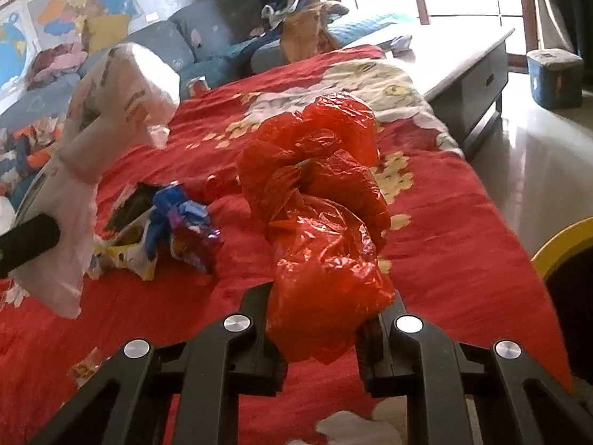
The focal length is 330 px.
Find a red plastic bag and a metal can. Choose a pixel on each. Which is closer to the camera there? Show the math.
Red plastic bag: pixel (308, 183), depth ≈ 12.6 cm
Metal can: pixel (198, 84), depth ≈ 88.5 cm
Depths: 12.6 < 88.5
Closer: red plastic bag
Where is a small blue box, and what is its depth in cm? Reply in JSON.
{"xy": [554, 70], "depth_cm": 119.5}
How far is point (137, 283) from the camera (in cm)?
24.6
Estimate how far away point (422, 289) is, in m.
0.17
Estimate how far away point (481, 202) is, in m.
0.22
